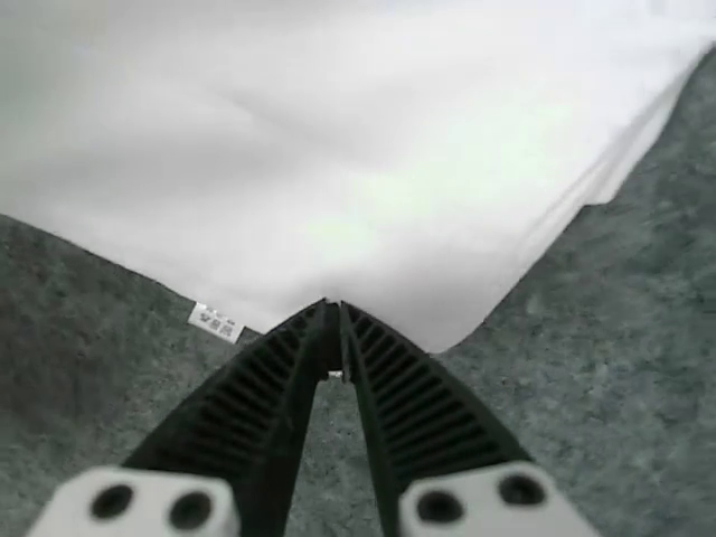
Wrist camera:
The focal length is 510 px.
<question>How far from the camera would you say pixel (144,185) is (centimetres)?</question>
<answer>14.0 centimetres</answer>
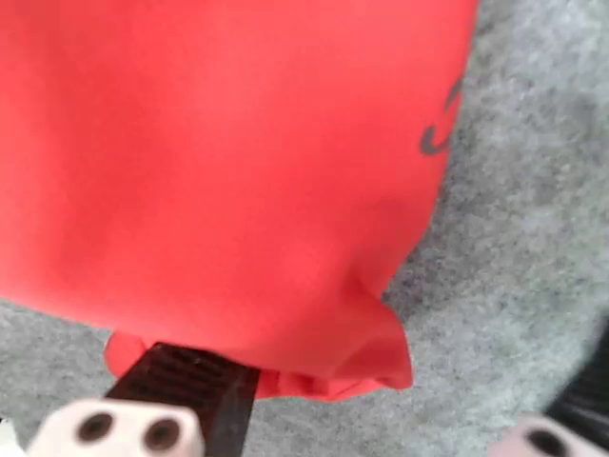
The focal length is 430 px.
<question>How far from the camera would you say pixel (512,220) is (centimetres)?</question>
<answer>11.6 centimetres</answer>
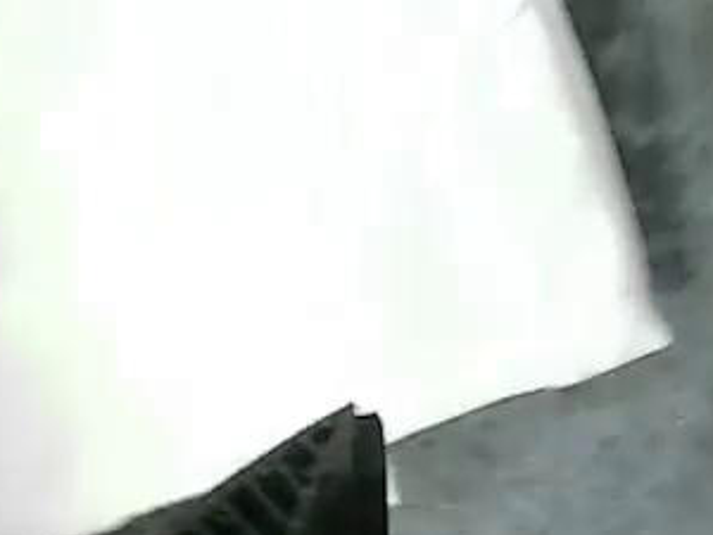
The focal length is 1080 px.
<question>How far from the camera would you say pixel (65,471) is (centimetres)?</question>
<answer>21.1 centimetres</answer>
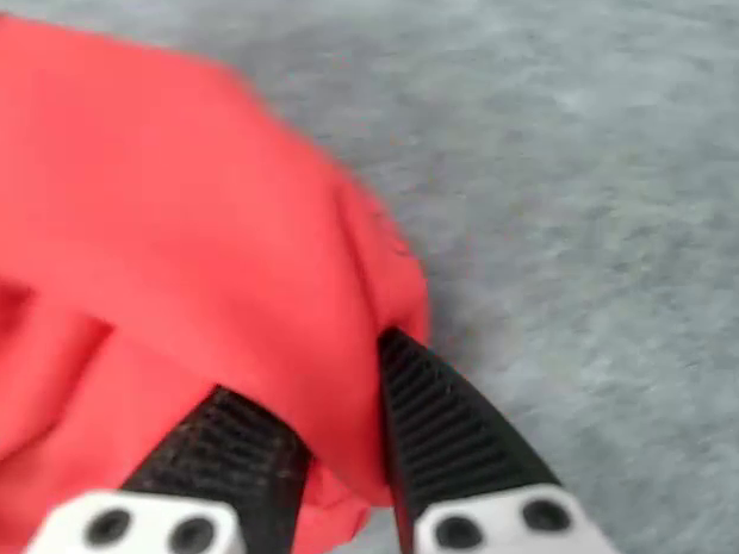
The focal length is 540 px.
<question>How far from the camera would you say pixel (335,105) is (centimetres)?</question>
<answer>16.4 centimetres</answer>
